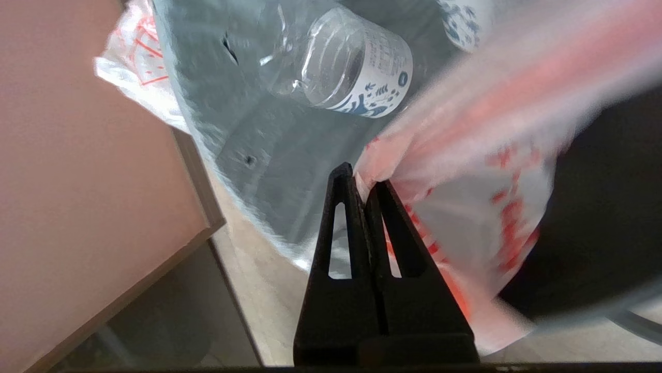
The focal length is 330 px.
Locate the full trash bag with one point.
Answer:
(465, 171)

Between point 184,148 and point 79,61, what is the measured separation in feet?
0.731

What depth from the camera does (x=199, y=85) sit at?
0.631 ft

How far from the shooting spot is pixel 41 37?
45.7 centimetres

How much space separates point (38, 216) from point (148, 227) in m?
0.175

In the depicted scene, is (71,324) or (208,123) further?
(71,324)

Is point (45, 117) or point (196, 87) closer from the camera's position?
point (196, 87)

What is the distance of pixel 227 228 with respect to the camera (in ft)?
2.648

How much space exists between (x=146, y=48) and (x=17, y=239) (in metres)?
0.323

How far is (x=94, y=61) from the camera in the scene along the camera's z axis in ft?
1.687

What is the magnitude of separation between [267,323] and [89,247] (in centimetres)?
58.1

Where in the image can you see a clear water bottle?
[344, 65]

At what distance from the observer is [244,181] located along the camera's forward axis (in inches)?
8.13

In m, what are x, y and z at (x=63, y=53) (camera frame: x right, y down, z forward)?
(-0.388, -0.194, 0.480)

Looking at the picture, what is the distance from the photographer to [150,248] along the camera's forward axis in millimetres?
646

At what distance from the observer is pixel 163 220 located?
66.1 cm

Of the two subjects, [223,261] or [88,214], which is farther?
[223,261]

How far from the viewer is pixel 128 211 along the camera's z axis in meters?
0.596

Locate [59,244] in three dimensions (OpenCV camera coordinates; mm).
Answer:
(-419, 88, 511)
